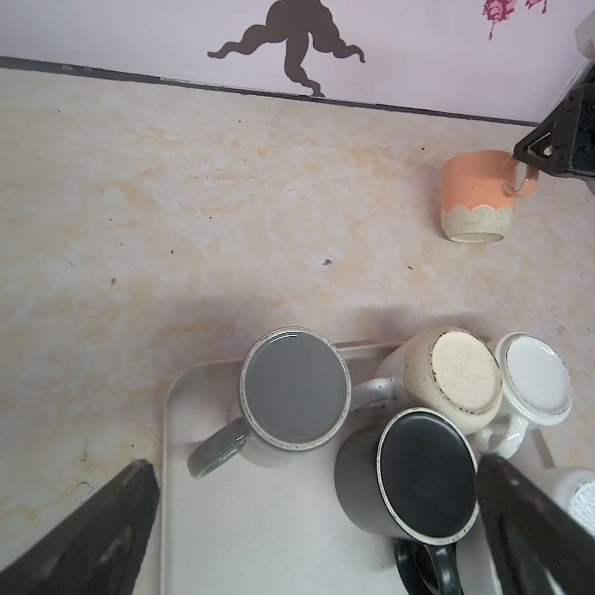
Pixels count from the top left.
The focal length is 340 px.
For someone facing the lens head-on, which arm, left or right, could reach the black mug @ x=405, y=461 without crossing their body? left
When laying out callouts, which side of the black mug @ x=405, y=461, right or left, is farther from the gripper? right
